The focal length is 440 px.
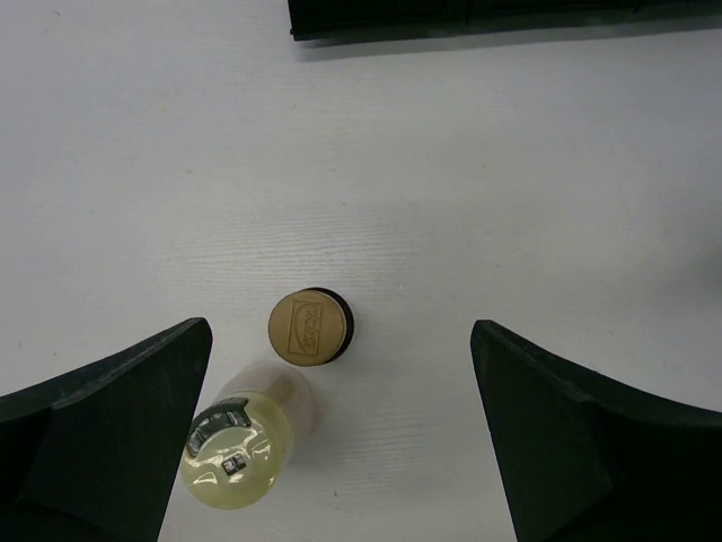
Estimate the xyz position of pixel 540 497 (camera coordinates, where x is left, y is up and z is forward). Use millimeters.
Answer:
(-40, -48, 95)

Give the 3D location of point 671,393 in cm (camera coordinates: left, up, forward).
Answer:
(-22.3, -8.2, 30.9)

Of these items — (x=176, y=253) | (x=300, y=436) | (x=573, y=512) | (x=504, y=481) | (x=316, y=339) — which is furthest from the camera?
(x=176, y=253)

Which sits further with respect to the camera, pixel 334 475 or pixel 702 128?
pixel 702 128

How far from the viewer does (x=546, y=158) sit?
0.324 m

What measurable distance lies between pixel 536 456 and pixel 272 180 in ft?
0.868

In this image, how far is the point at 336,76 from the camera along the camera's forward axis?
325 millimetres

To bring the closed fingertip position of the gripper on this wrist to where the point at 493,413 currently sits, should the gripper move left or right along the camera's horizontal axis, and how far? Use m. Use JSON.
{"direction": "right", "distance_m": 0.045}

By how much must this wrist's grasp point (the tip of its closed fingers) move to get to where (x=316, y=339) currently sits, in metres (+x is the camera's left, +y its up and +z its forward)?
(0.009, -0.005, 0.007)

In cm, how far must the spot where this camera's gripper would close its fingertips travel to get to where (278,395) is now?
12.7

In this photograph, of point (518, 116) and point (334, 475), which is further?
point (518, 116)

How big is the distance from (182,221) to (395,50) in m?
0.202

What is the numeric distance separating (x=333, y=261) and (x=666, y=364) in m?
0.248

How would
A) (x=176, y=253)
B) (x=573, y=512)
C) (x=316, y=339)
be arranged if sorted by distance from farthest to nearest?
(x=176, y=253) → (x=316, y=339) → (x=573, y=512)

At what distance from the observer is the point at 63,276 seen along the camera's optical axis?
0.305 meters

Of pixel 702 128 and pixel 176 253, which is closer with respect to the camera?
pixel 176 253

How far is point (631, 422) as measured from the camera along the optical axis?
0.064 m

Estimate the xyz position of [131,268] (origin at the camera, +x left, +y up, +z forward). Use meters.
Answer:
(0.158, 0.007, 0.307)

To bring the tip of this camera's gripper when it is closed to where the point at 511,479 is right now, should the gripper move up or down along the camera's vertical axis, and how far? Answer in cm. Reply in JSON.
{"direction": "down", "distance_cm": 3.5}

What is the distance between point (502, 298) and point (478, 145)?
0.372ft

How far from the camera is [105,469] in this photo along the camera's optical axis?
8.9cm

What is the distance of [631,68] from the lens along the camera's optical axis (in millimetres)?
333

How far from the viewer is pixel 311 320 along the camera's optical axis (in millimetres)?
157

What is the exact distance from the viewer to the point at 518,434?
10.8cm

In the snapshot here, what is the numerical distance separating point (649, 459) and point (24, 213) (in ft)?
1.241

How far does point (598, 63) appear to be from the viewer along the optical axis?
332mm

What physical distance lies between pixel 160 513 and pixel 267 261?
21.0cm
